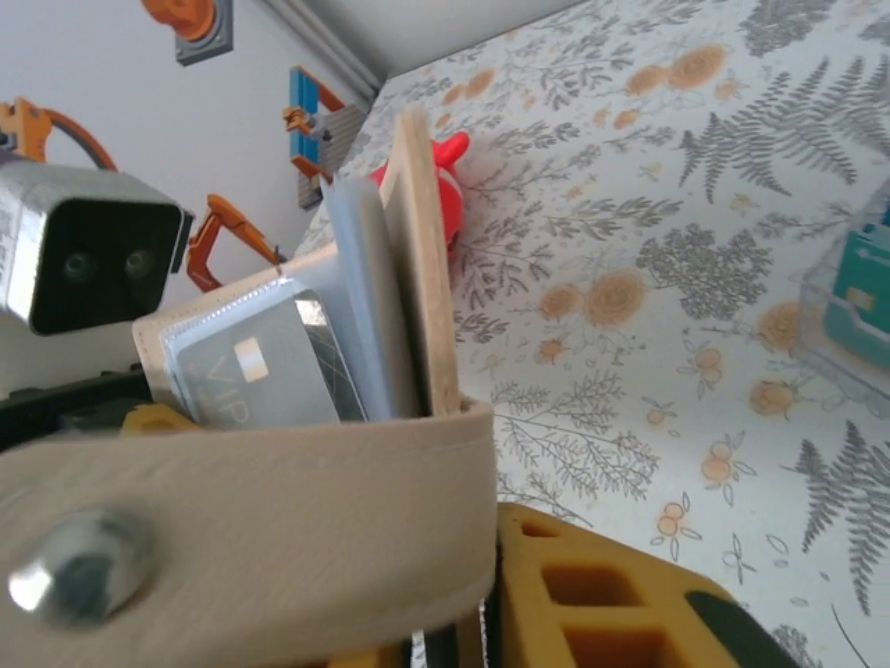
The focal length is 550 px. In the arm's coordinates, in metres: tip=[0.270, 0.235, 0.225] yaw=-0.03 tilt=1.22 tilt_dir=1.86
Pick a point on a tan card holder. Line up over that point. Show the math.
Tan card holder: pixel (313, 543)
Where the gripper would land: (781, 652)
Gap right in the picture ~ 0.014 m, ignoring height (the point only appears left of the landing spot because of the viewpoint)
Gap up in the picture ~ -0.014 m, ignoring height (the point only appears above the landing spot because of the viewpoint)
Picture right, in the arm's axes = (cos(yaw), sin(yaw)) = (cos(-0.03), sin(-0.03)) = (1.000, -0.030)
Picture up, in the arm's axes = (-sin(yaw), cos(yaw)) = (0.030, 1.000)
Move = gap right * picture right + gap up * picture up = 0.014 * (1.000, -0.030) + (-0.014) * (0.030, 1.000) = (0.014, -0.014) m
Goal = tip + move = (0.270, 0.235) + (0.014, -0.014) = (0.284, 0.221) m
Distance to move = sqrt(0.014**2 + (-0.014)**2) = 0.01980 m
Lined up before the move (within 0.02 m)? 0.01980 < 0.02, so yes
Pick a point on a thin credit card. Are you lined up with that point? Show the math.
Thin credit card: pixel (252, 376)
Where the gripper would land: (781, 652)
Gap right in the picture ~ -0.060 m
Gap up in the picture ~ 0.050 m
Picture right, in the arm's axes = (cos(yaw), sin(yaw)) = (cos(-0.03), sin(-0.03)) = (1.000, -0.030)
Picture up, in the arm's axes = (-sin(yaw), cos(yaw)) = (0.030, 1.000)
Move = gap right * picture right + gap up * picture up = -0.060 * (1.000, -0.030) + 0.050 * (0.030, 1.000) = (-0.058, 0.052) m
Goal = tip + move = (0.270, 0.235) + (-0.058, 0.052) = (0.212, 0.287) m
Distance to move = sqrt((-0.058)**2 + 0.052**2) = 0.078 m
Lined up (within 0.02 m)? 0.078 >= 0.02, so no
